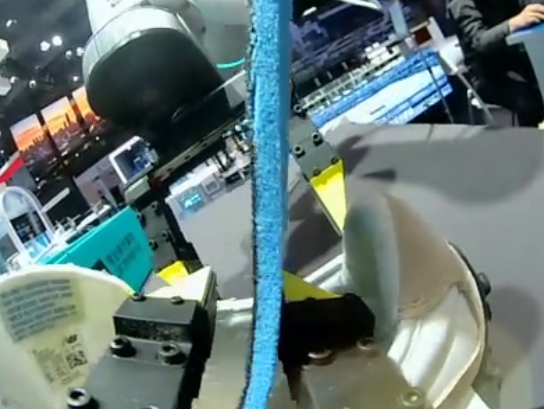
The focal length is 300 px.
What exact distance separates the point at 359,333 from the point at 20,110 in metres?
6.70

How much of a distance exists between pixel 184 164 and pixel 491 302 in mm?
216

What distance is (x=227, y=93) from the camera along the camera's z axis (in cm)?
17.1

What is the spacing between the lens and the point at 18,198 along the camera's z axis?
3.85 m

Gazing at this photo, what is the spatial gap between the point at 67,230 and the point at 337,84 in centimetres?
505.5

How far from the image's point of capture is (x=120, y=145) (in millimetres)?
5193

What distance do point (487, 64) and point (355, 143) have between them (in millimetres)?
947

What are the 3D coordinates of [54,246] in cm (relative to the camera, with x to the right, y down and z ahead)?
(-378.3, 89.8, 414.9)

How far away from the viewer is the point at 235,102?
17.2 centimetres

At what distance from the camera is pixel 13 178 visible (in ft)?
12.95

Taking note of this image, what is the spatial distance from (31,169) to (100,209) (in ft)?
5.45

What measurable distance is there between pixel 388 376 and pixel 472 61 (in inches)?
58.64

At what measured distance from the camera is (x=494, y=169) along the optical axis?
23.8cm

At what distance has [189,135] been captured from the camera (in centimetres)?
17.9

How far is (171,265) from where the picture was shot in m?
0.17

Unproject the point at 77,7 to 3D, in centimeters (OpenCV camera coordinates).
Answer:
(-342.1, -331.8, 343.3)

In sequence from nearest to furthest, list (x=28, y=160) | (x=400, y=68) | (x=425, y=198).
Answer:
(x=425, y=198) < (x=400, y=68) < (x=28, y=160)

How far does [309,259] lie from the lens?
321mm

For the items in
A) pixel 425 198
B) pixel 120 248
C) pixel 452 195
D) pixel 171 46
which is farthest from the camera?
pixel 120 248

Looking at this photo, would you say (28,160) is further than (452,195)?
Yes

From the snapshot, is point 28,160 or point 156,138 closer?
point 156,138

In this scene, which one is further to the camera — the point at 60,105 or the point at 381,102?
the point at 60,105

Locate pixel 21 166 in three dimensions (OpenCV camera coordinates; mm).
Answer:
(-4750, -532, 4079)
